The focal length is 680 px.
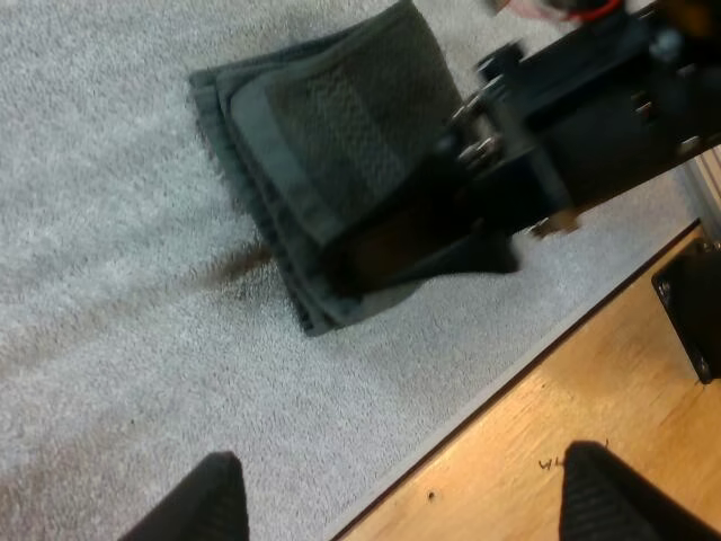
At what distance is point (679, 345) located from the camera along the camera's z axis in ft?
1.627

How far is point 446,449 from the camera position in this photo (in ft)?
1.230

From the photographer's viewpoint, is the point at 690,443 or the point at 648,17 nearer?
the point at 648,17

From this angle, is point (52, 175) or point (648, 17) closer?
point (648, 17)

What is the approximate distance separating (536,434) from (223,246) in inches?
8.53

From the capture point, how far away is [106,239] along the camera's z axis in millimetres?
301

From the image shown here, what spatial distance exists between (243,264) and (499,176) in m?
0.150

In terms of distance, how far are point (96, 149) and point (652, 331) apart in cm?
37.5

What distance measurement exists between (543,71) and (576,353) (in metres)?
0.244

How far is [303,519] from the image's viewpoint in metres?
0.326

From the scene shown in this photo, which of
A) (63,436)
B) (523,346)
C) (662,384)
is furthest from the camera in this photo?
(662,384)

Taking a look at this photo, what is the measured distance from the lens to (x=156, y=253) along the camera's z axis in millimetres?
311

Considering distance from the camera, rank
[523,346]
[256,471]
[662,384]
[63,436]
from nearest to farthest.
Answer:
[63,436] → [256,471] → [523,346] → [662,384]

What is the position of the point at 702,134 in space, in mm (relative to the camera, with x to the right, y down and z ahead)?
(110, -50, 232)

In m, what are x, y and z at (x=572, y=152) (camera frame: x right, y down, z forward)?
(0.068, -0.045, 0.238)

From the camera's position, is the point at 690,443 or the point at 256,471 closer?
the point at 256,471

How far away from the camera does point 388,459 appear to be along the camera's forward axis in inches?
13.99

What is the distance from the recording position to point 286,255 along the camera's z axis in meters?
0.338

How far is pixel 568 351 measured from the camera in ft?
1.434

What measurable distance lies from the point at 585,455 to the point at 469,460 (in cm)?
29.5

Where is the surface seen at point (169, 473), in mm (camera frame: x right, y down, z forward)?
(-89, 83, 299)

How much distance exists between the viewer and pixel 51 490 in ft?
0.897

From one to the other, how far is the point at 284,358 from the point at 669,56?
0.210 m
